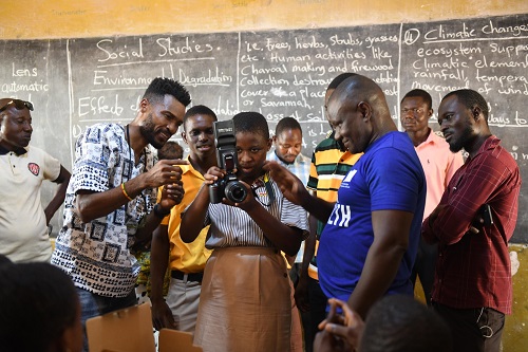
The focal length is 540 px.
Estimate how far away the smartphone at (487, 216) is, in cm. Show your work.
Edge pixels: (484, 204), (489, 226)
True size parallel to the image plane ≈ 9.2 cm
Apparent size = sqrt((489 - 484)^2 + (226 - 204)^2) = 23 px
Distance from the camera = focal length * true size / apparent size = 540 * 9.2 / 23 = 216.0 cm
